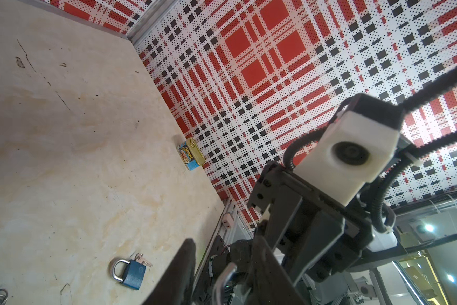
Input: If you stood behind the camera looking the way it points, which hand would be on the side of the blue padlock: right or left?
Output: Left.
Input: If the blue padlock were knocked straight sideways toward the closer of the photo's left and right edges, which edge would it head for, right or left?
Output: Left.
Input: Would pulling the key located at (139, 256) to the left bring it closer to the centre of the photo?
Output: No.
